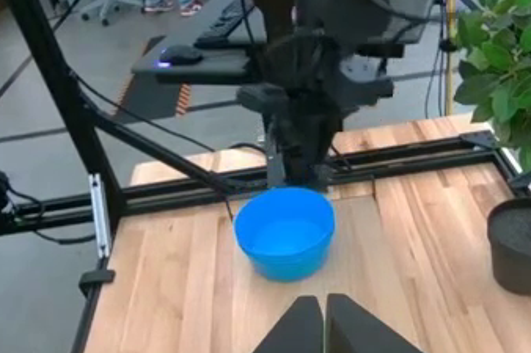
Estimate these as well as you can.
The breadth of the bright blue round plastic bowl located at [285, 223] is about 11.5 centimeters.
